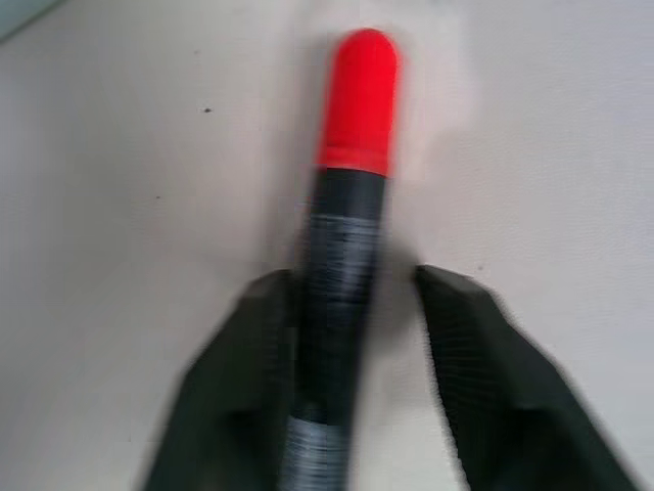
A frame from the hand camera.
distance from camera to the red marker at (347,193) = 8.7 cm
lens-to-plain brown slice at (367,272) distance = plain brown slice not visible
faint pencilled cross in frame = no
